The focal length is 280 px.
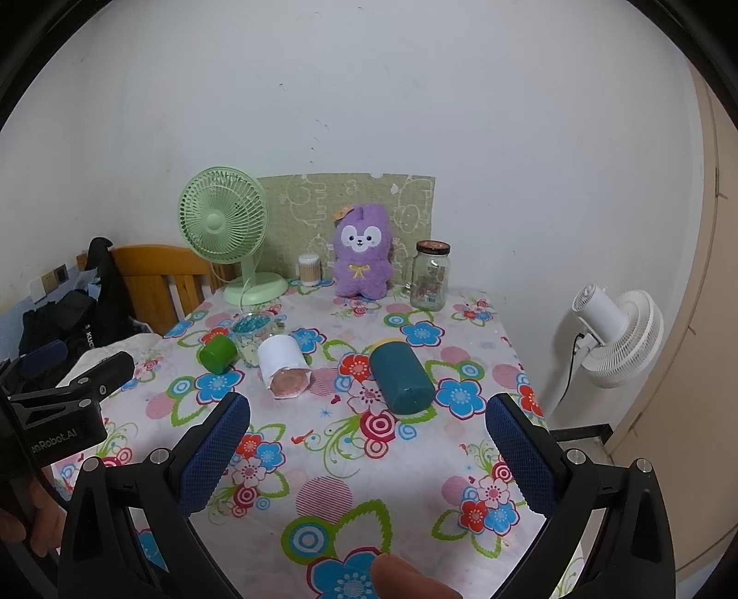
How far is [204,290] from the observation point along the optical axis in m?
0.827

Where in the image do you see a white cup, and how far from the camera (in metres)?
(282, 367), 0.352 metres

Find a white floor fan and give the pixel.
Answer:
(618, 337)

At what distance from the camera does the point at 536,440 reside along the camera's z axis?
0.072 m

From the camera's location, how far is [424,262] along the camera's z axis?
58.2 centimetres

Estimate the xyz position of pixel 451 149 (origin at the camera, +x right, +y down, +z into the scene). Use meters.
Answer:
(0.201, -0.395, 0.576)

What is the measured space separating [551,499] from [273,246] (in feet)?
2.613

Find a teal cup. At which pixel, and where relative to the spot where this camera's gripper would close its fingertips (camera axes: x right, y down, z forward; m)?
[400, 379], offset (0.040, 0.046, 0.224)

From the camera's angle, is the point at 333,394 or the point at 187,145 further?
the point at 187,145

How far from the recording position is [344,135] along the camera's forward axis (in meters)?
0.589

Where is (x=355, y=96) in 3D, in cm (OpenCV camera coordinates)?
(-2.9, -52.5, 53.6)

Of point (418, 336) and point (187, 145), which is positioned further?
point (187, 145)

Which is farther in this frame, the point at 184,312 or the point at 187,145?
the point at 184,312

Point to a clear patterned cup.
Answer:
(251, 333)

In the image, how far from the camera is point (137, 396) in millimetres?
345

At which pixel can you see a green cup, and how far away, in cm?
(217, 354), 40.2 cm

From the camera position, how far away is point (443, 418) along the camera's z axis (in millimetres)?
351

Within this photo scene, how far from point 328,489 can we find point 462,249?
0.627 metres

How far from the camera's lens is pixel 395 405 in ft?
1.123

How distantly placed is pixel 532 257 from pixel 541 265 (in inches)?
1.51

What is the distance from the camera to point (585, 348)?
0.591m

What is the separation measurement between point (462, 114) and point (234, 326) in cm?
67.6
